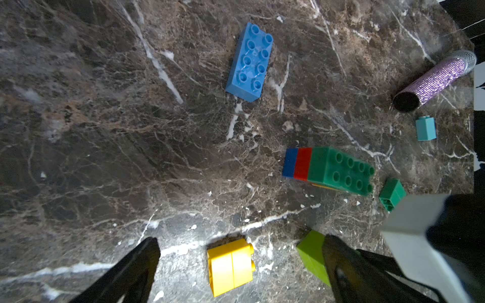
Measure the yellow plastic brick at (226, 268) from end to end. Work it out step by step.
Real size ≈ 4.0 cm
Opposite edges: (209, 274), (251, 260)
Size in the image = √((251 - 209)² + (274 - 260)²) = 44 px
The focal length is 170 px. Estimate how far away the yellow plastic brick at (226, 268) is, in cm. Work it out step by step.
Depth = focal length · real size / size in the image = 170 · 4.0 / 44 = 15.5 cm
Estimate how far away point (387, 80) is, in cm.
29.8
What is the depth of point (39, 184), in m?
0.117
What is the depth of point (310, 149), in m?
0.169
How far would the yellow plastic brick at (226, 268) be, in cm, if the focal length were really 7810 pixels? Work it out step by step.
Depth = focal length · real size / size in the image = 7810 · 4.0 / 44 = 710.0 cm
